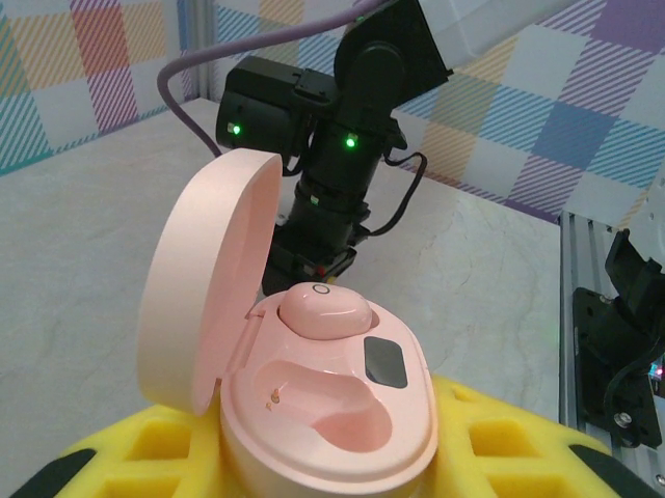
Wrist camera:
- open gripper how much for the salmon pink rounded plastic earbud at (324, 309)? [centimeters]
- approx. 2 centimeters
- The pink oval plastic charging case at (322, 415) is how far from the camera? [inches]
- approx. 3 inches
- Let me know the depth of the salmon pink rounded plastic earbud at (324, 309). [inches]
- approx. 3 inches
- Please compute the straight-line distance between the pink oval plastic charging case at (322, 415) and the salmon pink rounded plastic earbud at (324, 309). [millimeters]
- approx. 22 millimeters
